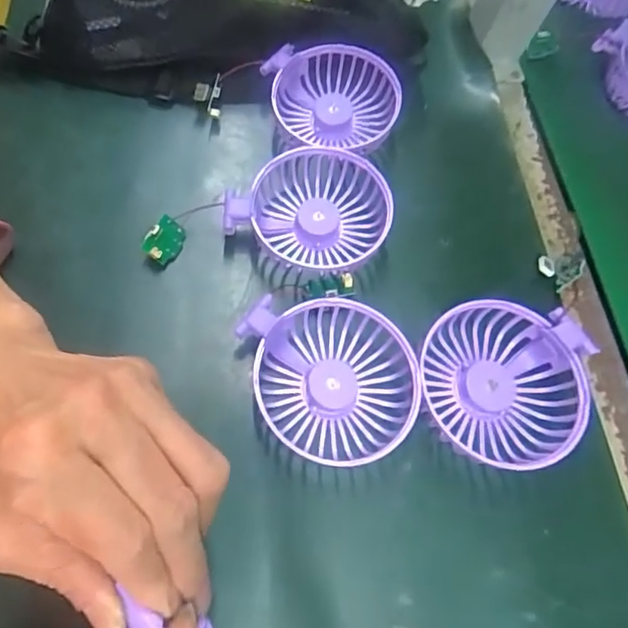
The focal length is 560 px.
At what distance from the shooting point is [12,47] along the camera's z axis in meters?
0.390

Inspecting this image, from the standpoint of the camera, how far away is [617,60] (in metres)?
0.448

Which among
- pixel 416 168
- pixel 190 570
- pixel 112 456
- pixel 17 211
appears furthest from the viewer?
pixel 416 168

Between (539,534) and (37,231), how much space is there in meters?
0.351

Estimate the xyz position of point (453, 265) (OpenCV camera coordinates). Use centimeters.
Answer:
(9.0, -3.6, 38.8)

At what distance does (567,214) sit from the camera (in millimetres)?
416

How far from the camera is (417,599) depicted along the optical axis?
0.318 meters

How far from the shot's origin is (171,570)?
214 millimetres

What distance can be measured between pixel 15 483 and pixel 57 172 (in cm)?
26.6

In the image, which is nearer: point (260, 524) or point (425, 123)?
point (260, 524)

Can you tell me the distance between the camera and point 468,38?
44.0 centimetres

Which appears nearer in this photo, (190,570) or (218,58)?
(190,570)

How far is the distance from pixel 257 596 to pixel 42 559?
139mm

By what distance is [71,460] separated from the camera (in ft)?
0.595

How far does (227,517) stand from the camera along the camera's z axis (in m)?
0.324

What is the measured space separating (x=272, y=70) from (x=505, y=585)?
344mm

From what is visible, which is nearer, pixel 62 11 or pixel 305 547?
pixel 305 547

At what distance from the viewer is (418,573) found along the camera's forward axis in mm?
322

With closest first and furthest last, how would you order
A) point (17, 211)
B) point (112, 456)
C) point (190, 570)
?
point (112, 456)
point (190, 570)
point (17, 211)

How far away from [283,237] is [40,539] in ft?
0.758

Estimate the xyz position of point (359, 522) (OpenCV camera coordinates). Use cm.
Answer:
(2.1, 10.8, 32.7)

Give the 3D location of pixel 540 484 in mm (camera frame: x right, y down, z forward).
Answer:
(121, 89, 345)

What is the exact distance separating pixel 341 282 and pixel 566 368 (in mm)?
134
